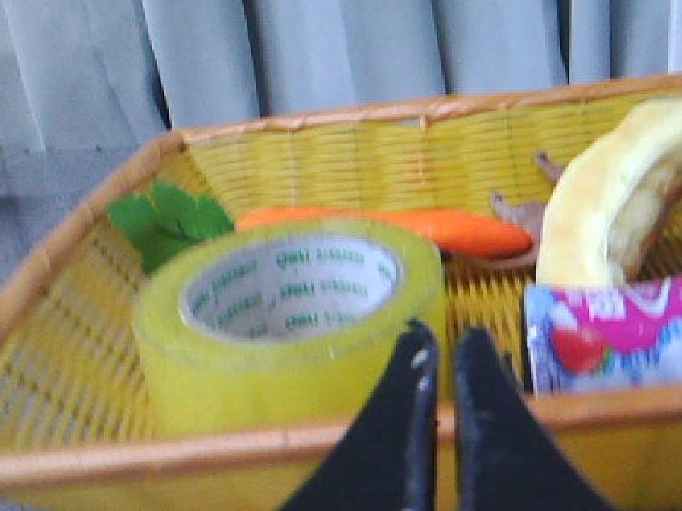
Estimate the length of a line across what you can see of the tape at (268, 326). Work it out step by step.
Actual span ≈ 10.3 cm
Edges: (137, 346), (443, 300)
Span in pixels = √((443 − 137)² + (346 − 300)²) = 309 px
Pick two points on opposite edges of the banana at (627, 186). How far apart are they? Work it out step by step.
Actual span ≈ 4.9 cm
Edges: (581, 152), (666, 215)
Span in pixels = √((666 − 581)² + (215 − 152)²) = 106 px
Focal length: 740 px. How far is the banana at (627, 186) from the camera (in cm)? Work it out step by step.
Depth = focal length × actual span ÷ span in pixels = 740 × 4.9 ÷ 106 = 34.2 cm
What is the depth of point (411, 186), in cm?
43.4
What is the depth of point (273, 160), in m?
0.44
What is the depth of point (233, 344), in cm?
24.1
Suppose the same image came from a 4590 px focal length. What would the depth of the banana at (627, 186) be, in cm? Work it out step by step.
Depth = focal length × actual span ÷ span in pixels = 4590 × 4.9 ÷ 106 = 212.2 cm
